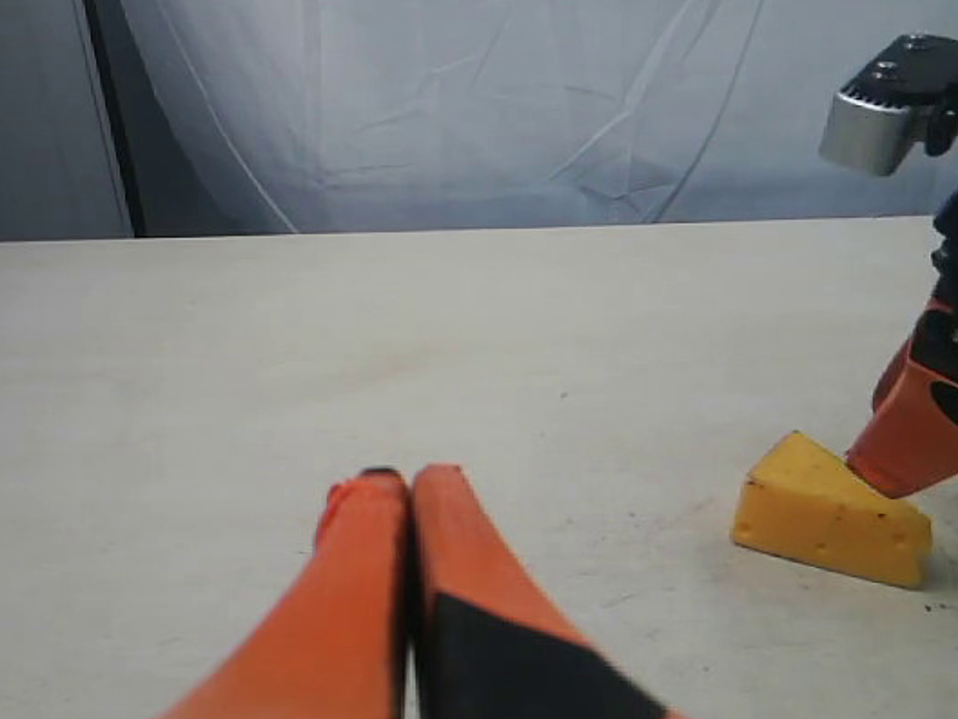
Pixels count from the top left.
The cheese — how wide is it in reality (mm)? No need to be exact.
40 millimeters

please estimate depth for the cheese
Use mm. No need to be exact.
358 millimeters

